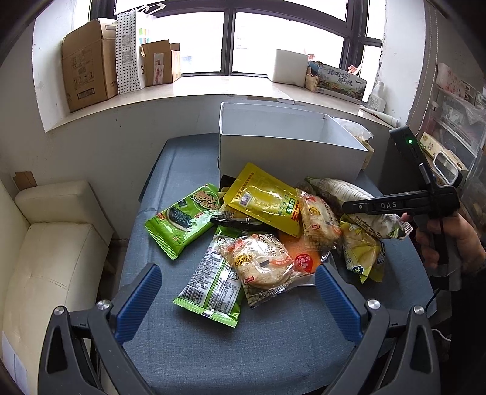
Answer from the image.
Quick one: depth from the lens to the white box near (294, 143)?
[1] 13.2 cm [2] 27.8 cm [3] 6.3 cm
2
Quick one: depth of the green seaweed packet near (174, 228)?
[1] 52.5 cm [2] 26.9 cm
2
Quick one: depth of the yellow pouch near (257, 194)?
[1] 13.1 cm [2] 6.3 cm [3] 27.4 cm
3
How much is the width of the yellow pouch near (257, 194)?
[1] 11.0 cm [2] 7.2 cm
1
